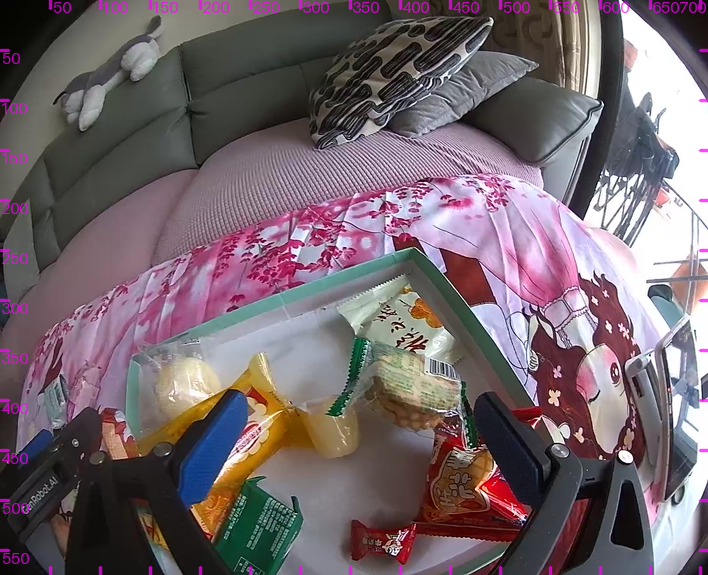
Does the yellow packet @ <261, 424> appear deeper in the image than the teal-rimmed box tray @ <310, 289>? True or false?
False.
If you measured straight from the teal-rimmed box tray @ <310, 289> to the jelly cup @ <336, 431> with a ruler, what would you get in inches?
~5 inches.
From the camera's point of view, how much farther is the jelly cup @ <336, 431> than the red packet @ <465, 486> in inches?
~2 inches.
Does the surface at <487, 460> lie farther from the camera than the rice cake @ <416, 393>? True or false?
False.
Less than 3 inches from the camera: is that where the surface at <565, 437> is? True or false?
False.
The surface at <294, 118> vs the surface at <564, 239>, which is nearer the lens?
The surface at <564, 239>.
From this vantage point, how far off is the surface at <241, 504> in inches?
~5 inches.
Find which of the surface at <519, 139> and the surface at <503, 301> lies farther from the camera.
The surface at <519, 139>.
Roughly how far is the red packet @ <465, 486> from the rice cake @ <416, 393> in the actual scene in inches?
~2 inches.
